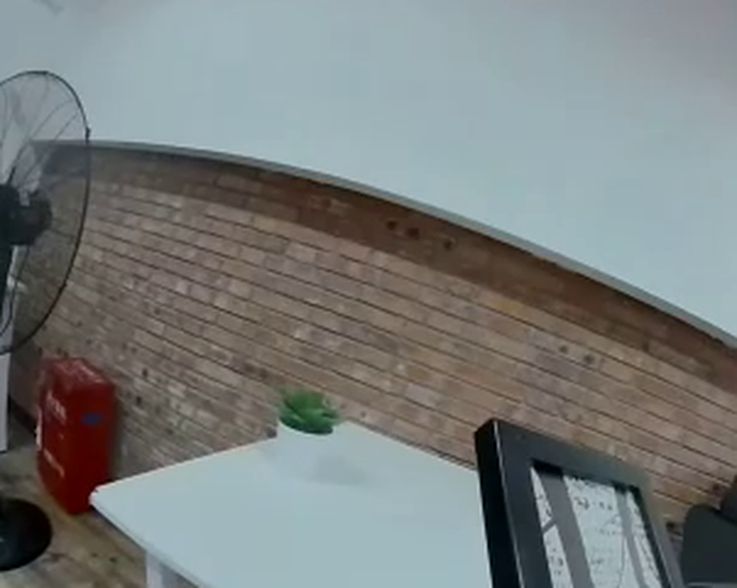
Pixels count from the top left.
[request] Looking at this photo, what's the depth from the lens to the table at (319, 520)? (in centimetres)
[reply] 55.5 centimetres
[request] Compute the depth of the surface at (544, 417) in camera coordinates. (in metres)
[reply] 0.963 metres
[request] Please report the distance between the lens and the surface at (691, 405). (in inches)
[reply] 31.5 inches
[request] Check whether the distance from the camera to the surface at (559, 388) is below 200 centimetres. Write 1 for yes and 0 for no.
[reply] 1
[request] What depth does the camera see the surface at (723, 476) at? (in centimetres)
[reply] 70.0 centimetres
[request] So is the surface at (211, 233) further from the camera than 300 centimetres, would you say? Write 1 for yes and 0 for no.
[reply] 0
